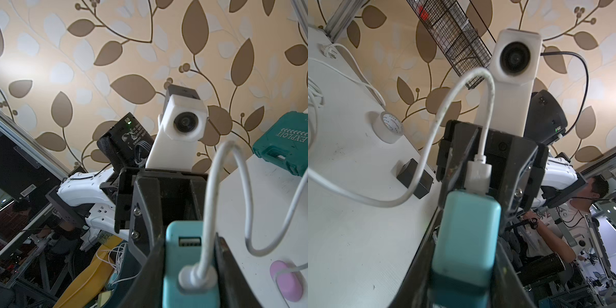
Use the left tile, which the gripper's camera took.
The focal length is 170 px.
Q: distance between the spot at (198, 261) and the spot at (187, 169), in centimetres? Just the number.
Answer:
12.9
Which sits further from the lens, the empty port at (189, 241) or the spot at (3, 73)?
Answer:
spot at (3, 73)
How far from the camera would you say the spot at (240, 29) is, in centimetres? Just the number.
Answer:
55.4
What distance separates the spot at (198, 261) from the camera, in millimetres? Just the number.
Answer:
80
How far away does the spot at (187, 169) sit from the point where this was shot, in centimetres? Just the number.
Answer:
20.4
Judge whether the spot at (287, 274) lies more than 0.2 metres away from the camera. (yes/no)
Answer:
yes
